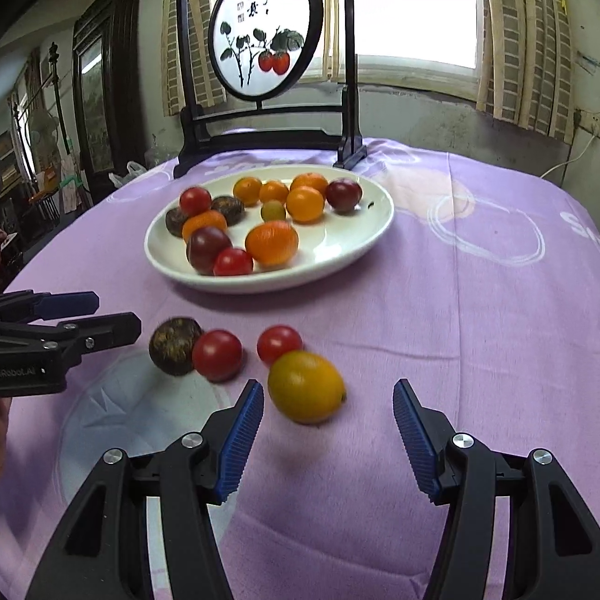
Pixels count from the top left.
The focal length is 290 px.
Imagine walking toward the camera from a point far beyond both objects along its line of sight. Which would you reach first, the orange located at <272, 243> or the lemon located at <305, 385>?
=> the orange
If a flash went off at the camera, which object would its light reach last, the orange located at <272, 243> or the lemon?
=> the orange
